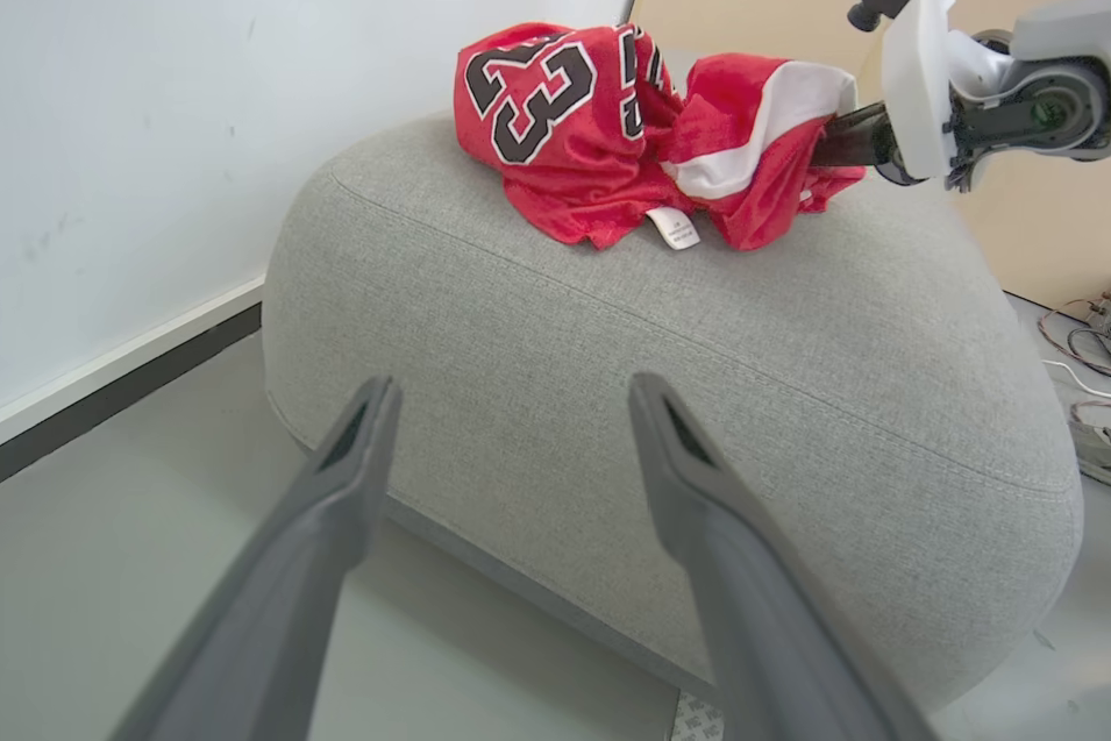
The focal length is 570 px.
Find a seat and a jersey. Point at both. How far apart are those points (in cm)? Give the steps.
Seat: at (686, 369), depth: about 31.5 cm
Jersey: at (547, 125), depth: about 32.3 cm
Offset in the image plane: about 15.9 cm
Depth offset = 32.3 - 31.5 = 0.8 cm
Total distance = sqrt(offset in the image plane^2 + depth offset^2) = sqrt(15.9^2 + 0.8^2) = 15.9 cm
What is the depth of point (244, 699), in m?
0.06
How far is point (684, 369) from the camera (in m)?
0.32
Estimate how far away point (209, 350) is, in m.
0.65
